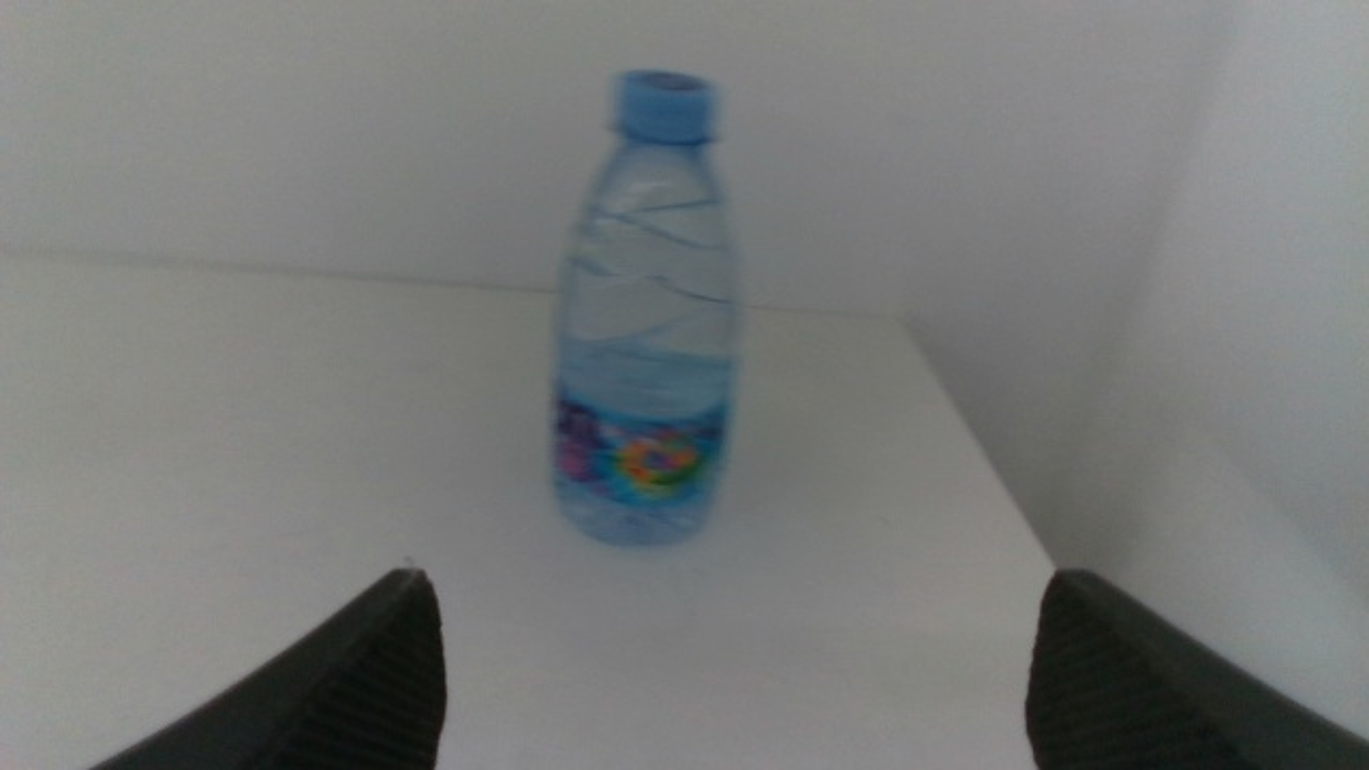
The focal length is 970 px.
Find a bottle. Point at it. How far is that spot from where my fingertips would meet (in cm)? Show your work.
Where the fingertips would meet: pixel (738, 640), depth ≈ 11.9 cm
Bottle: pixel (649, 313), depth ≈ 31.4 cm
Forward = object depth − fingertip depth = 31.4 − 11.9 = 19.5 cm
Right of the fingertips ≈ -1.8 cm
Down from the fingertips ≈ -5.4 cm
Distance = √(forward² + right² + down²) = √(19.5² + (-1.8)² + (-5.4)²) = 20.3 cm
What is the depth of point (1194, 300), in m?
0.538
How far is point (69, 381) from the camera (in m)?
0.402
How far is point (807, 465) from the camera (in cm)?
43.4
